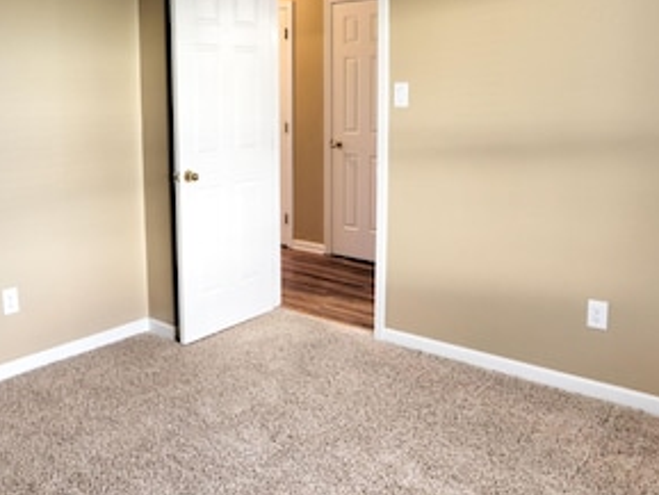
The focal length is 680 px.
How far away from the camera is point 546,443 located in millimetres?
2859

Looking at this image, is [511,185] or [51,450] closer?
[51,450]

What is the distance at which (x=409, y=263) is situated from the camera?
3.70 m

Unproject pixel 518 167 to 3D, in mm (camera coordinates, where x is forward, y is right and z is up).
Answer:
(3274, 858, 383)

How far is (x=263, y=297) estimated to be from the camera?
13.7 feet

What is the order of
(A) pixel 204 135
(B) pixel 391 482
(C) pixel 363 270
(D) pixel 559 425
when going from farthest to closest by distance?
1. (C) pixel 363 270
2. (A) pixel 204 135
3. (D) pixel 559 425
4. (B) pixel 391 482

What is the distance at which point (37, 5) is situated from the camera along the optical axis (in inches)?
119

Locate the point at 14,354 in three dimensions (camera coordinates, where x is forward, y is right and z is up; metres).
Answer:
(3.22, -1.55, -0.53)

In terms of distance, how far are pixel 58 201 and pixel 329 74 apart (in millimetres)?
2862

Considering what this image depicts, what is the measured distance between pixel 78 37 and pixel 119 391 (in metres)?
1.76

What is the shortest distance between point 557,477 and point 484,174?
1382mm

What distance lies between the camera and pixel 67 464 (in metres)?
2.51

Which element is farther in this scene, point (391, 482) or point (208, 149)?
point (208, 149)

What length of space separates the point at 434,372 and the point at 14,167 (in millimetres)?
2263

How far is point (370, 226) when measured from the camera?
18.2 ft

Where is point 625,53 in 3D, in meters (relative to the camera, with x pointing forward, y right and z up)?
(2.92, 1.20, 0.81)

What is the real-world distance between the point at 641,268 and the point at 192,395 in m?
2.01

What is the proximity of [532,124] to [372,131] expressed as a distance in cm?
230

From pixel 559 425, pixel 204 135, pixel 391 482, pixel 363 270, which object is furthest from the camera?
pixel 363 270

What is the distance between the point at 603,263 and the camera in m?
3.15

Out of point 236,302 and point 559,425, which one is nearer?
point 559,425

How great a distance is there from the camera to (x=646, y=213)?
3005 millimetres

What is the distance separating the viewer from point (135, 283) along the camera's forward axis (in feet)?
12.5
